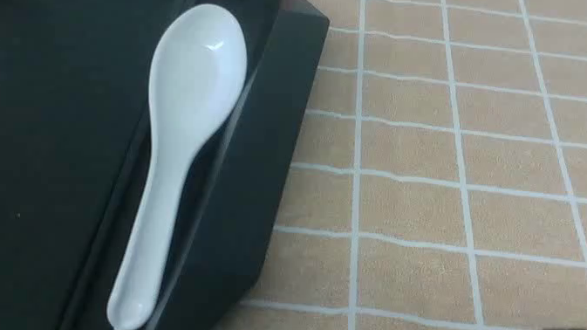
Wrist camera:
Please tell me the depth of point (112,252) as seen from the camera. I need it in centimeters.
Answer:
about 30.1 centimeters
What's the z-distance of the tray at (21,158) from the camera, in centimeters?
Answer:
about 33.5 centimeters
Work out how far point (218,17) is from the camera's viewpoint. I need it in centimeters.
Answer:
about 36.2 centimeters
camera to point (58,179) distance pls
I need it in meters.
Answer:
about 0.327 meters
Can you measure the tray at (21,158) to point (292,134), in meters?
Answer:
about 0.115 meters
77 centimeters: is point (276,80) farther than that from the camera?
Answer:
no
